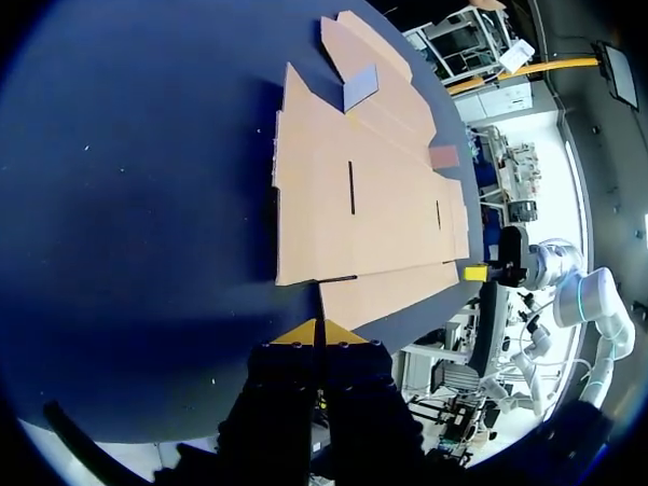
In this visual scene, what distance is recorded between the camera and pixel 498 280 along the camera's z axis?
1.051ft

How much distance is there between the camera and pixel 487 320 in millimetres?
990

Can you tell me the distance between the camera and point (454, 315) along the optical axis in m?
0.35

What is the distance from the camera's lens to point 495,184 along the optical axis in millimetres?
3284

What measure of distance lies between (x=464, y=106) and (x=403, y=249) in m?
4.26

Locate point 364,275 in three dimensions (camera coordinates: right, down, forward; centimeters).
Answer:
(3.2, 2.5, 17.4)

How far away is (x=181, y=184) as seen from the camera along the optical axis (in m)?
0.09

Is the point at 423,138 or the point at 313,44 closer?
the point at 313,44

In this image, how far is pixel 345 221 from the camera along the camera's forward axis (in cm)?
16.4

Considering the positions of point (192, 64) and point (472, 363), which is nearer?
point (192, 64)

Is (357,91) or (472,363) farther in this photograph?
(472,363)

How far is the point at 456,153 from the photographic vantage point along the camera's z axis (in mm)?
278

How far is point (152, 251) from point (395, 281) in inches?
7.52

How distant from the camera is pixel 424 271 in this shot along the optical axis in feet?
0.82

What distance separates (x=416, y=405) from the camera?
162.6 cm

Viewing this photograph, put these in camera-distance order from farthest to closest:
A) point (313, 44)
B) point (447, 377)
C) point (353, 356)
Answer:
1. point (447, 377)
2. point (313, 44)
3. point (353, 356)

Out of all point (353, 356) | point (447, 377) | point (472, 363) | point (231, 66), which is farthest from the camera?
point (447, 377)

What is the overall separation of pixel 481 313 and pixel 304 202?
1351 mm

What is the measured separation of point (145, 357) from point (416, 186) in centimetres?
29.5

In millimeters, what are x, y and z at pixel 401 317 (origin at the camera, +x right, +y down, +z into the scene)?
(80, 77, 217)

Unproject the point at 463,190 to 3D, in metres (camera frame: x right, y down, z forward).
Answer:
(0.319, -0.119, 0.442)

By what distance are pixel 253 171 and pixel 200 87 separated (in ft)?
0.21

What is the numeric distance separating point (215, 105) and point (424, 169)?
0.876ft
